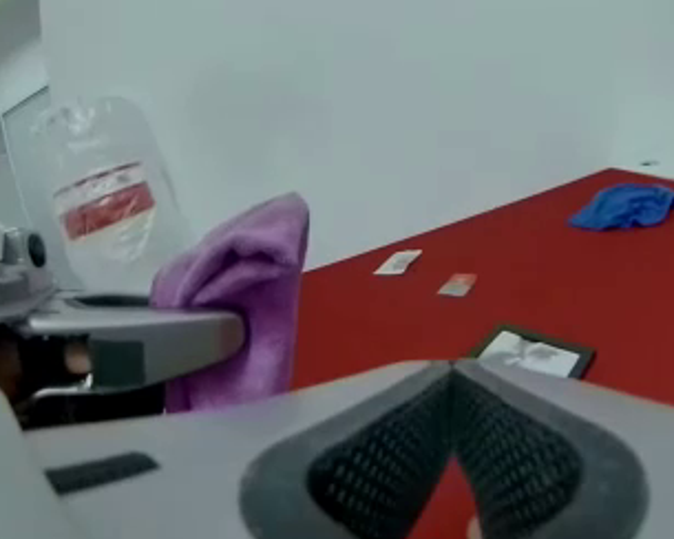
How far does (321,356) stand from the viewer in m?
0.59

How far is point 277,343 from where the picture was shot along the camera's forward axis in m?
0.19

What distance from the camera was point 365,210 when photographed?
910 mm

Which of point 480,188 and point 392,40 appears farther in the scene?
point 480,188

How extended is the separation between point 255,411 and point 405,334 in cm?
50.1

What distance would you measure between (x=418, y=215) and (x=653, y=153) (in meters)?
0.91

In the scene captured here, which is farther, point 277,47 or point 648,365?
point 277,47

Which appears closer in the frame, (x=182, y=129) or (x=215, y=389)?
(x=215, y=389)

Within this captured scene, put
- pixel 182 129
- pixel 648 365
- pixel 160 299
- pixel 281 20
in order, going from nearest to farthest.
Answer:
1. pixel 160 299
2. pixel 648 365
3. pixel 281 20
4. pixel 182 129

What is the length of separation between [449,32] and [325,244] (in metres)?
0.68

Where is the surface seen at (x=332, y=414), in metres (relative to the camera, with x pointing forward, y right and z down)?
(0.078, -0.002, 0.033)

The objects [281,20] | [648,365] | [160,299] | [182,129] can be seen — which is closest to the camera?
[160,299]

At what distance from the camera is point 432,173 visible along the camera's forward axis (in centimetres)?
86.2

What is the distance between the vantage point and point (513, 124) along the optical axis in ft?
2.61

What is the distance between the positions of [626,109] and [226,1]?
4.195 feet

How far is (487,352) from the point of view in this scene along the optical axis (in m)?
0.43

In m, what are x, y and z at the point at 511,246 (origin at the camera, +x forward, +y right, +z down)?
(0.671, 0.381, -0.041)

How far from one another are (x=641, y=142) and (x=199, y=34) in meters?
1.44

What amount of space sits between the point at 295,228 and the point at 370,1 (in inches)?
33.28

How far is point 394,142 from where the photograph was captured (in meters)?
0.83

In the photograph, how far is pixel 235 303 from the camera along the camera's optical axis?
0.592ft

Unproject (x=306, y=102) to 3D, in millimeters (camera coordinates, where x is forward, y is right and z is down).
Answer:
(803, -96, -415)

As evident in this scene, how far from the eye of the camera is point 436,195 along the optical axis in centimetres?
88.6
